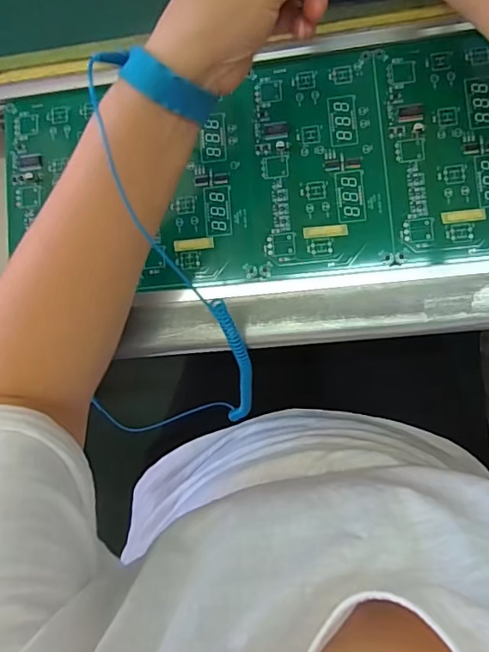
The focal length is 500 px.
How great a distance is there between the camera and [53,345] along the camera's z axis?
0.318 metres

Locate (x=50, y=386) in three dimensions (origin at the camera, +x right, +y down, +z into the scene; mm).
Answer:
(-125, 38, 330)

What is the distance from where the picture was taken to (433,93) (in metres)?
0.361

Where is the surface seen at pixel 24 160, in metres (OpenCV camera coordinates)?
(-0.181, -0.137, 0.410)

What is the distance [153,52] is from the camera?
261mm

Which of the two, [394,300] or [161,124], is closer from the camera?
[161,124]

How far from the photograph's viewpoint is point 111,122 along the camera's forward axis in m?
0.264

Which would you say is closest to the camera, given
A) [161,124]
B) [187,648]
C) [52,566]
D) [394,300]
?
[187,648]

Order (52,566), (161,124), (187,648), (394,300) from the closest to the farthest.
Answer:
(187,648) < (52,566) < (161,124) < (394,300)

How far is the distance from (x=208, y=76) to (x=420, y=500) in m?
0.282

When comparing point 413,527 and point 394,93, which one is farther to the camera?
point 394,93

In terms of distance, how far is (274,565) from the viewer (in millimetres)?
260

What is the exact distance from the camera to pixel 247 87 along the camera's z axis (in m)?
0.385

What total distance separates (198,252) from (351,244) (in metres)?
0.118

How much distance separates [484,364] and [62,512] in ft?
3.221

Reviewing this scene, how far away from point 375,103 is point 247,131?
101 millimetres

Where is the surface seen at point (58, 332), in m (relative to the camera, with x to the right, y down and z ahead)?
(-0.115, 0.003, 0.316)

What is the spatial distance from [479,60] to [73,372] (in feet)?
1.224

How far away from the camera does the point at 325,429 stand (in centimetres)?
46.4

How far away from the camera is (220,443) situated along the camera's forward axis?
503mm

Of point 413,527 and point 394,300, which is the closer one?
point 413,527

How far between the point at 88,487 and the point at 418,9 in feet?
1.338

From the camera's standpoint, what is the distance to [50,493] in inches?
10.66
